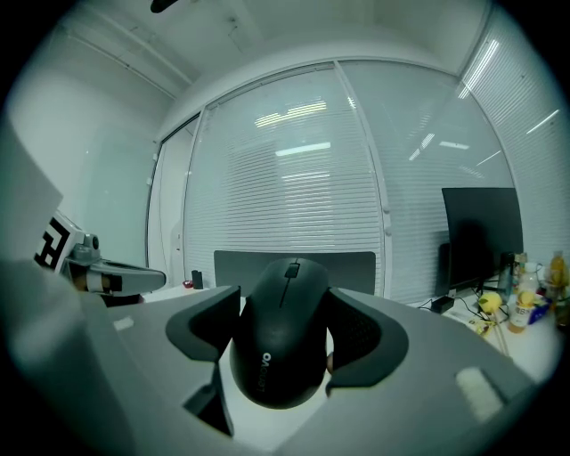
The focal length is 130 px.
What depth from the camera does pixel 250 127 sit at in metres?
0.762

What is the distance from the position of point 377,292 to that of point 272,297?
0.582m

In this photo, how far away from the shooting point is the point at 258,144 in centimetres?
72.2

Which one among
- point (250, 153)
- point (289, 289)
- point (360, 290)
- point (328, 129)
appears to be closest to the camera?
point (289, 289)

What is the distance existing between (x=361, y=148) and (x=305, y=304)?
0.700 m

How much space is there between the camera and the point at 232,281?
65.4 cm

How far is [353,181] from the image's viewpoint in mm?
543

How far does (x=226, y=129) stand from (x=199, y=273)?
3.332 feet

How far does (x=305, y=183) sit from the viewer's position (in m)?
0.610

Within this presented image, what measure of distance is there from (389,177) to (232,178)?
2.693ft

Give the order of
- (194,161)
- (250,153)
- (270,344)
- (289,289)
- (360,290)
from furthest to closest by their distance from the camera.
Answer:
(194,161), (250,153), (360,290), (289,289), (270,344)

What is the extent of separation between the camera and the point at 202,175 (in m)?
0.856

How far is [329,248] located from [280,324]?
0.511 metres

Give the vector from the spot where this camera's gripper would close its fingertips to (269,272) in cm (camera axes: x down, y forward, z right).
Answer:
(-0.9, 0.7, -0.6)

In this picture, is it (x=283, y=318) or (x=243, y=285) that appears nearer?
(x=283, y=318)

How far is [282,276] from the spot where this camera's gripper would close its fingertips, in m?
0.009

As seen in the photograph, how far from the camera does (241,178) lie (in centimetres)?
73.2

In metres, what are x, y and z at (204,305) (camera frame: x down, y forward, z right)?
(0.050, 0.065, -0.048)

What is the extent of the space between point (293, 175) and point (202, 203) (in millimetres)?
634

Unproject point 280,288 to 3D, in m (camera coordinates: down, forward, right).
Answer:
(0.051, 0.098, -0.003)

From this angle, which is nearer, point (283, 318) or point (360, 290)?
point (283, 318)

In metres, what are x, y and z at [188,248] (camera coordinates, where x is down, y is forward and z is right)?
(0.185, 0.837, -0.690)

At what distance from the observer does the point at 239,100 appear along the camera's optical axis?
852mm

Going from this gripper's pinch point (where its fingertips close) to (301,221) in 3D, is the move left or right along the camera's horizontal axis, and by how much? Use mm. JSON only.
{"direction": "right", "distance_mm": 82}

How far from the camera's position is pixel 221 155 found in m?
0.815

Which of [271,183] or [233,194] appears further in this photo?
[233,194]

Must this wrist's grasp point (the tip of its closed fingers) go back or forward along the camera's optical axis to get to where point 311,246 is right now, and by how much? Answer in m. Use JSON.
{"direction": "forward", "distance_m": 0.469}
